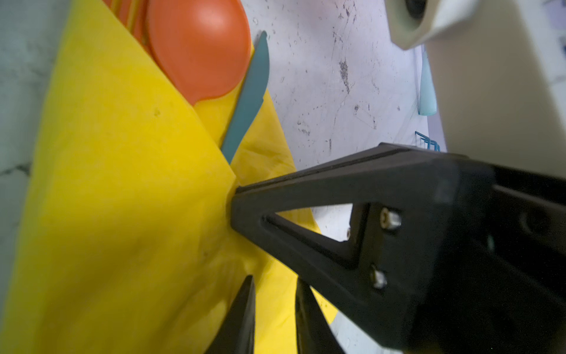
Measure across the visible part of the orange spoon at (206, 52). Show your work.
Actual span ~ 4.2 cm
Endpoints: (153, 52), (250, 52)
Apparent span = 250 - 153 = 97 px
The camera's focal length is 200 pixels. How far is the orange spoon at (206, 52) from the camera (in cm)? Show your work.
Depth = focal length * actual span / apparent span = 200 * 4.2 / 97 = 8.7 cm
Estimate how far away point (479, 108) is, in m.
0.07
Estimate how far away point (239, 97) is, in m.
0.10
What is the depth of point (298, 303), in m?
0.09
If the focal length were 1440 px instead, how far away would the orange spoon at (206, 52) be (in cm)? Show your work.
Depth = focal length * actual span / apparent span = 1440 * 4.2 / 97 = 62.4 cm
